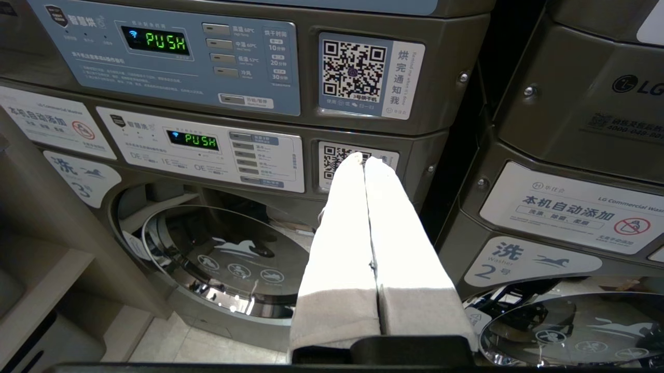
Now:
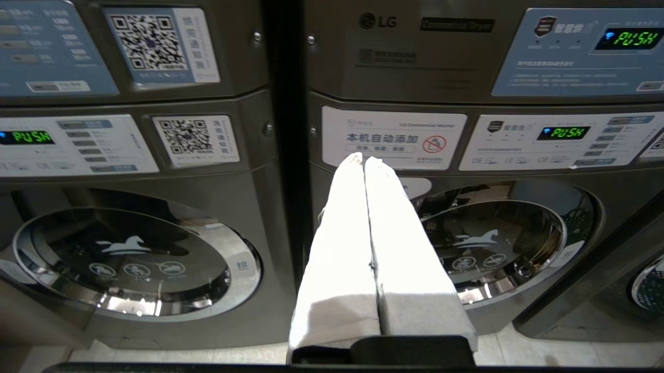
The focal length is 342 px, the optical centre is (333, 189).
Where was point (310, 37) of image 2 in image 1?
[529, 88]
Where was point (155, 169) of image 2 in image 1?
[301, 189]
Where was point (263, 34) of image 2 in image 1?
[469, 76]
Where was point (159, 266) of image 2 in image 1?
[261, 271]
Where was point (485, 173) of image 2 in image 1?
out of view
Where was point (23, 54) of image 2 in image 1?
[227, 67]
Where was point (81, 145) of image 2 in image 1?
[242, 156]
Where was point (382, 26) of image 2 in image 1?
[641, 92]
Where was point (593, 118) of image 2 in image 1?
out of view
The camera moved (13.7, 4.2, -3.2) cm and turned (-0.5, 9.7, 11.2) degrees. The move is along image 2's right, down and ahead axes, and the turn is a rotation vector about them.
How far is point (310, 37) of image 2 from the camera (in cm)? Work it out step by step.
Match in image 1: (529, 88)
Lens distortion: small
With the camera's turn undone = (529, 88) rotated by (0.5, -9.7, -11.2) degrees = (438, 64)
Disparity in x = 438 - 310 = 128 px
Pixels from centre = 438 - 333 = 105 px
Depth = (focal length * move right - pixels from centre * move ahead) / disparity = (342 * 13.7 - 105 * (-3.2)) / 128 = (4685.4 - (-336)) / 128 = 5021.4 / 128 = 39.2 cm
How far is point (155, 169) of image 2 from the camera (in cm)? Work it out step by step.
Match in image 1: (301, 189)
Lens distortion: small
With the camera's turn undone = (301, 189) rotated by (0.5, -9.7, -11.2) degrees = (242, 198)
Disparity in x = 242 - 155 = 87 px
Pixels from centre = 242 - 333 = -91 px
Depth = (focal length * move right - pixels from centre * move ahead) / disparity = (342 * 13.7 - (-91) * (-3.2)) / 87 = (4685.4 - 291.2) / 87 = 4394.2 / 87 = 50.5 cm
